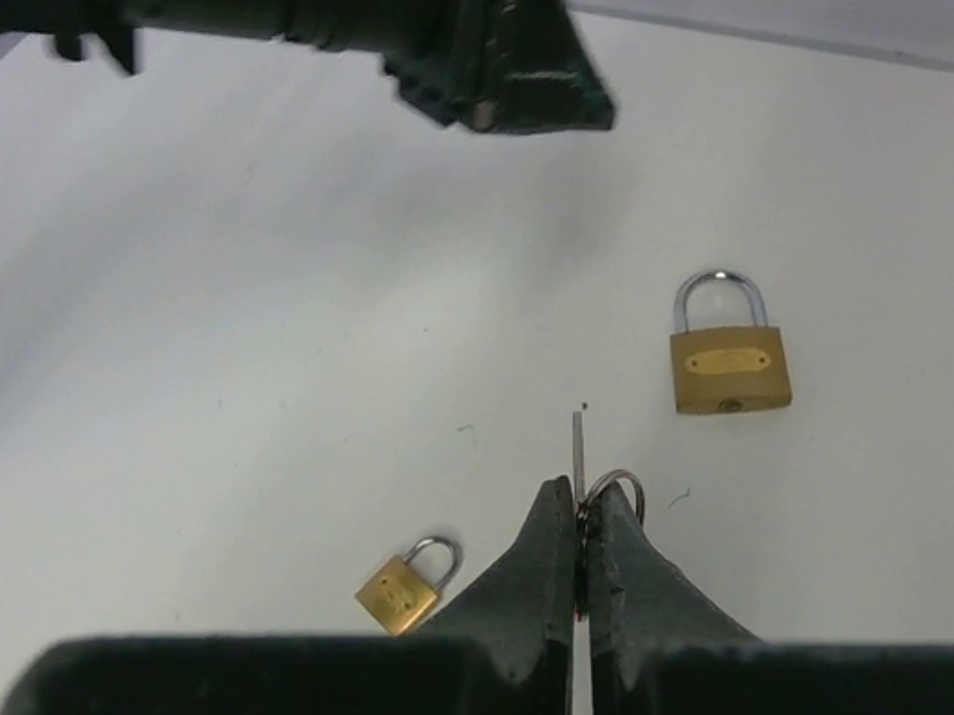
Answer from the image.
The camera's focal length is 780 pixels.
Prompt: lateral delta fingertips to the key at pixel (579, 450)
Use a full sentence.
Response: The lateral shift required before the jaws line up with the key at pixel (579, 450) is 0.6 cm left.

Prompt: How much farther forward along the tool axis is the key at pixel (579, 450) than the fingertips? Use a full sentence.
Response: Ignoring sideways offset, the key at pixel (579, 450) is ahead of the fingertips along the gripper's axis by 18.9 cm.

